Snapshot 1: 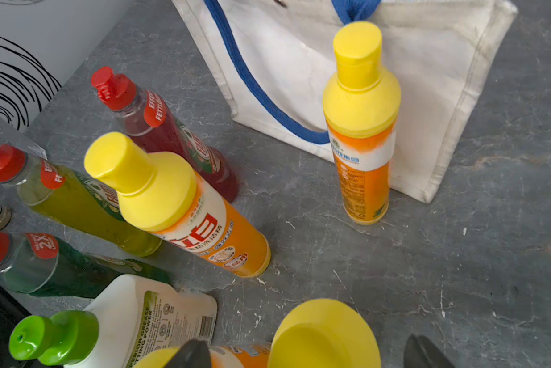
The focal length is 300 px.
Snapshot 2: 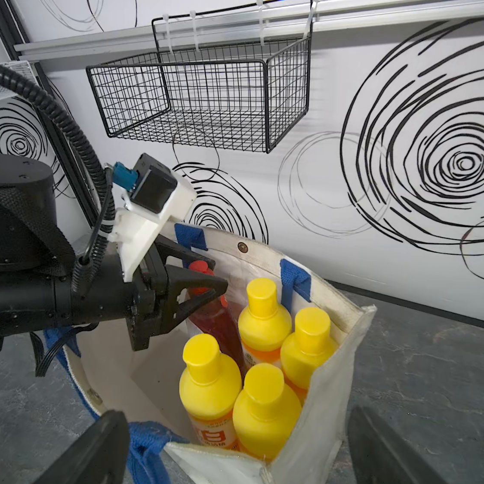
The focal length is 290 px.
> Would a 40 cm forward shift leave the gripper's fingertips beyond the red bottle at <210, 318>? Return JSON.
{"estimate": true}
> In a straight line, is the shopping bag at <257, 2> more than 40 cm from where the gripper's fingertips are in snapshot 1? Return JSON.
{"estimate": false}
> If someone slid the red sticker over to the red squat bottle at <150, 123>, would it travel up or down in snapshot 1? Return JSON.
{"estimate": "up"}
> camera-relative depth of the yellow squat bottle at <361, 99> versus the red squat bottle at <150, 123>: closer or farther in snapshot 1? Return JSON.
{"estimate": "closer"}
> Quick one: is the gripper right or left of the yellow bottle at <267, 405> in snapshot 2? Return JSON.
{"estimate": "left"}
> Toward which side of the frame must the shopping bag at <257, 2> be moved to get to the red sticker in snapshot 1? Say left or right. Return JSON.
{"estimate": "left"}
